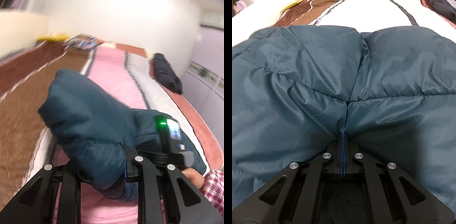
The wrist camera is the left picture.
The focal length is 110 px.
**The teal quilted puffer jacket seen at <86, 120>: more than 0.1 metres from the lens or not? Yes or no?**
No.

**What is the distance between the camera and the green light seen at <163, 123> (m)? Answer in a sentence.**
The green light seen at <163, 123> sits 0.172 metres from the camera.

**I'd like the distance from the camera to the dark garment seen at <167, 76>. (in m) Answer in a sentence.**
The image puts the dark garment seen at <167, 76> at a depth of 1.007 metres.

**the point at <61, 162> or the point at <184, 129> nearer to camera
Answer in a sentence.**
Looking at the point at <61, 162> and the point at <184, 129>, the camera sits closer to the point at <61, 162>.

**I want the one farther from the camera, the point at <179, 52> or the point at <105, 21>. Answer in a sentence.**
Seen from the camera, of the point at <179, 52> and the point at <105, 21> the further one is the point at <179, 52>.

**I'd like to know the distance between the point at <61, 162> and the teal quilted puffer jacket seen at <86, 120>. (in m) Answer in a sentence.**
The point at <61, 162> and the teal quilted puffer jacket seen at <86, 120> are 0.215 metres apart.

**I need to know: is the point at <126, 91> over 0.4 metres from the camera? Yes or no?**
Yes.

